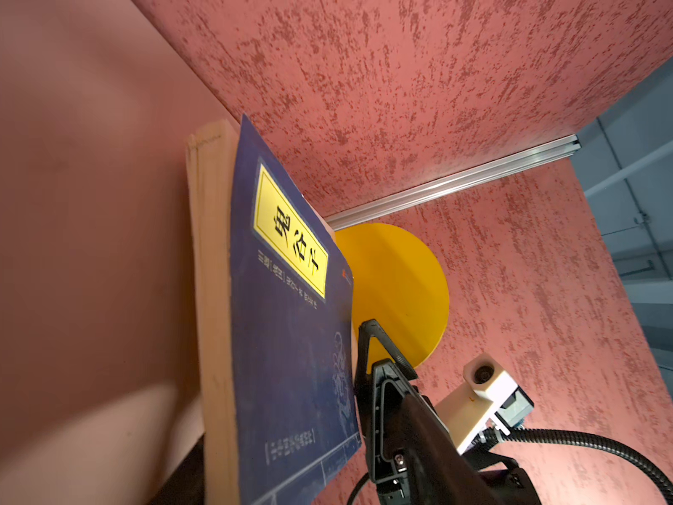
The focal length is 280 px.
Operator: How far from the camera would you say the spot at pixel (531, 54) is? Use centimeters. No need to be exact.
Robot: 34 centimeters
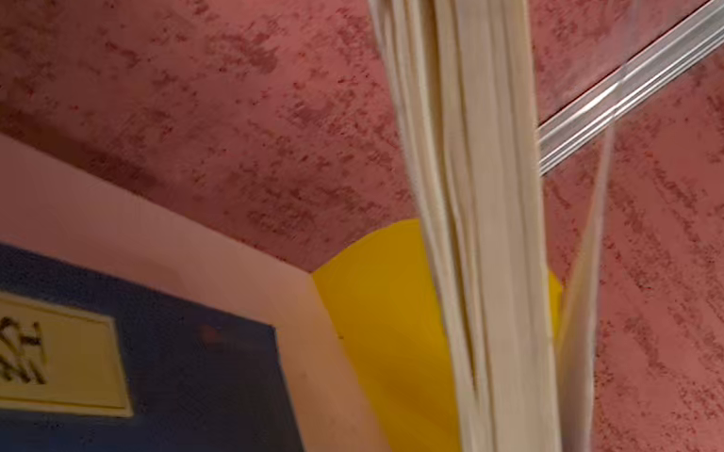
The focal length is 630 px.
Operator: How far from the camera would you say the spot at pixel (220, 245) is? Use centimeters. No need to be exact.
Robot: 35 centimeters
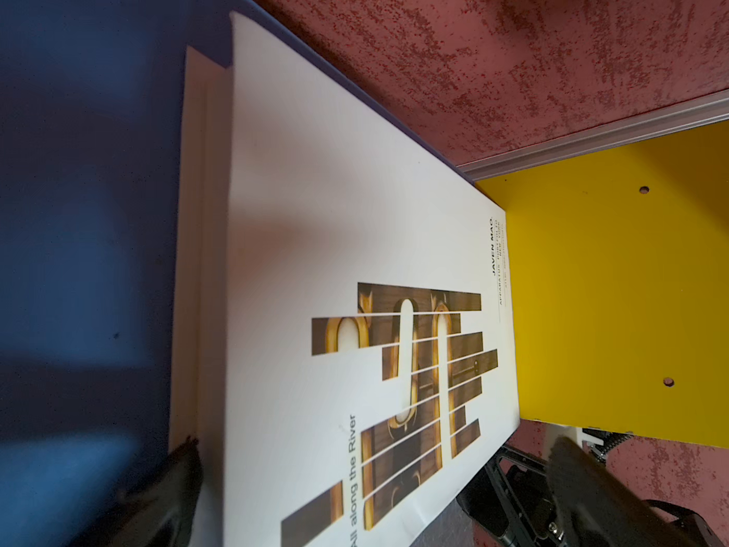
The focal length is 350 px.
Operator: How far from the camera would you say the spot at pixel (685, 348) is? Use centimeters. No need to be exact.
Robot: 23 centimeters
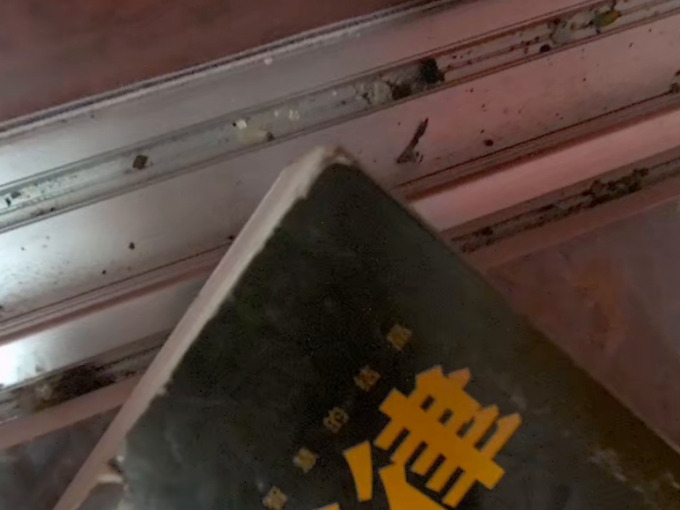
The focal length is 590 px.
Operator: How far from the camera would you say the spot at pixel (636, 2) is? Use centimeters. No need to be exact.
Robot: 18 centimeters
